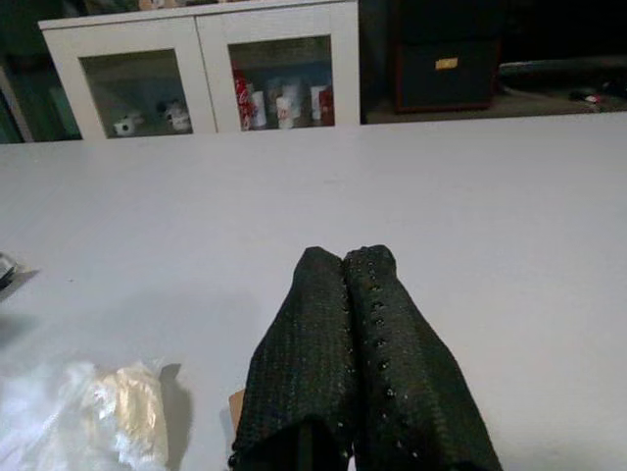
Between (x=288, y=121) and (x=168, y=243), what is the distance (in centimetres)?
75.3

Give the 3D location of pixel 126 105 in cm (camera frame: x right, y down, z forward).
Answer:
(-47.9, -32.0, 101.0)

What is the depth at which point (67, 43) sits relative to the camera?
909 millimetres

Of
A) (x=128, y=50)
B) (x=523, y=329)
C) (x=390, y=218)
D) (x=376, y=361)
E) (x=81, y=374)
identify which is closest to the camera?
(x=376, y=361)

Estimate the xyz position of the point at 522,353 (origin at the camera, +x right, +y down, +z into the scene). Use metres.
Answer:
(0.101, 0.059, 0.192)

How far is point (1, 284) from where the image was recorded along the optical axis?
0.283m

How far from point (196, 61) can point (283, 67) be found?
20.1 centimetres

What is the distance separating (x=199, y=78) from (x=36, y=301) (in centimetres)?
78.7

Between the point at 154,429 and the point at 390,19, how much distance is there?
97.8cm

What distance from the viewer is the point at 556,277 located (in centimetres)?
23.8

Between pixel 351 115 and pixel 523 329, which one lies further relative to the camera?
pixel 351 115

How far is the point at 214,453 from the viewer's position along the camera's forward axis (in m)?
0.161

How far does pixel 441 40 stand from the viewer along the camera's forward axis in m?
0.886

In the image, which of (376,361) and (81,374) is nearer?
(376,361)

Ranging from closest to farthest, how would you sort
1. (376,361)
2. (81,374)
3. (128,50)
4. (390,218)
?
(376,361) < (81,374) < (390,218) < (128,50)

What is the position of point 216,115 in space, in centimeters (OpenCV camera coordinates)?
(-24.2, -28.3, 97.2)

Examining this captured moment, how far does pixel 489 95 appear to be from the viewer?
938 millimetres

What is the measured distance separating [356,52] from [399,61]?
111 mm

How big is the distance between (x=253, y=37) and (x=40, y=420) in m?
0.873

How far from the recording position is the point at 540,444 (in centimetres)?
15.4

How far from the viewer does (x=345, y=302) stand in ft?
0.249

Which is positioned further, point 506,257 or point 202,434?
point 506,257

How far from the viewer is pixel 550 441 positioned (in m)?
0.155
